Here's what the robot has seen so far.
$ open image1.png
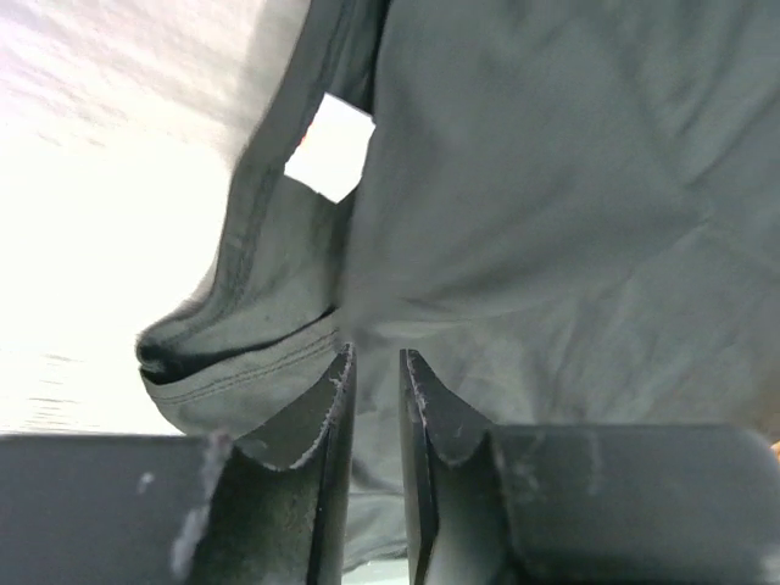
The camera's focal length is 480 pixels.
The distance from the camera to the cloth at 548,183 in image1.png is nineteen centimetres.
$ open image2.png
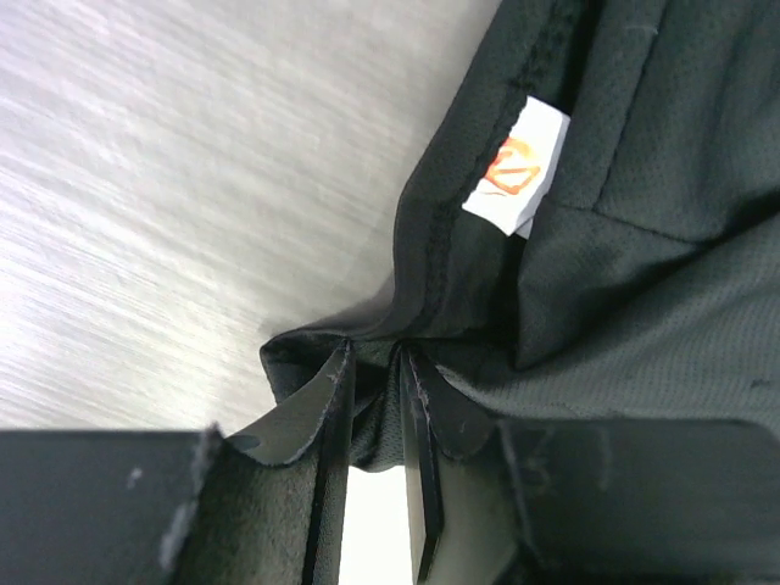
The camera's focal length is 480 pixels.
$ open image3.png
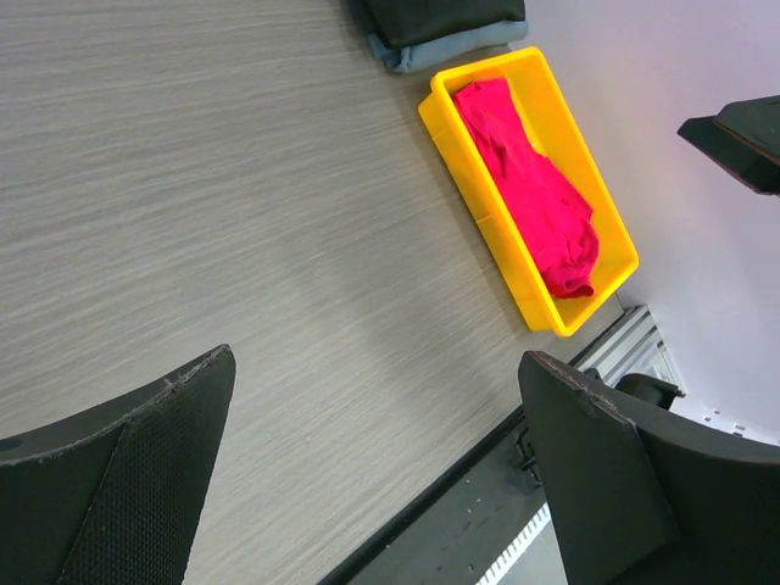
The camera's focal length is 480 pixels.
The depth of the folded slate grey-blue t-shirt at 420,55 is fifty-nine centimetres.
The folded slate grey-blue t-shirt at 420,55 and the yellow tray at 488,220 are twenty-two centimetres apart.
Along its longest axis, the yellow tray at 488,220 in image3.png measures thirty-seven centimetres.
